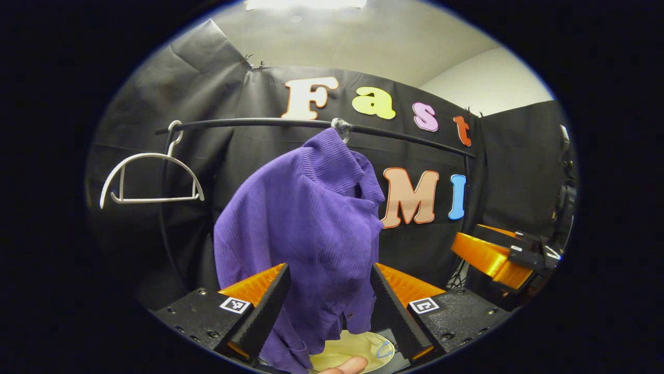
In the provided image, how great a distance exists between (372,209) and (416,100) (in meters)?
0.904

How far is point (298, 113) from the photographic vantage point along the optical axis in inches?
25.03

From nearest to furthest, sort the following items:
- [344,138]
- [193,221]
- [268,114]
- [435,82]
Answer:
[344,138]
[193,221]
[268,114]
[435,82]

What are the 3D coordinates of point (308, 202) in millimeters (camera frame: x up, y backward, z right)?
(-17, -181, -25)

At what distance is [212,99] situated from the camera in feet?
1.325

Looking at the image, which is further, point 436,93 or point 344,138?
point 436,93

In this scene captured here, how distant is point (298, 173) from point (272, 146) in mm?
510

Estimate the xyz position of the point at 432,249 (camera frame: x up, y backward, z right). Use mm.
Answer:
(-335, -665, 504)

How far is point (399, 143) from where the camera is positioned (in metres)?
0.671

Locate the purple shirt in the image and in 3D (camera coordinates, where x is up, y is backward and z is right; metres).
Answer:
(306, 228), at (-0.050, -0.179, -0.027)

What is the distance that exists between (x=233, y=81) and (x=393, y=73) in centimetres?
174.8

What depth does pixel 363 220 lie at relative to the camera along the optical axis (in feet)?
0.638

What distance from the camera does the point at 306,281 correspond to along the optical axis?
17.8cm

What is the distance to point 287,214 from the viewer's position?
7.05 inches

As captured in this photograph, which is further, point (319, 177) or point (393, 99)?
point (393, 99)

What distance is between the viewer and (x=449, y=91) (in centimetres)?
108.6

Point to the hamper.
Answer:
[345, 353]

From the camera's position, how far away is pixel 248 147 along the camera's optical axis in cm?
58.8

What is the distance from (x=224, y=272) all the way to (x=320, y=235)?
0.366 ft
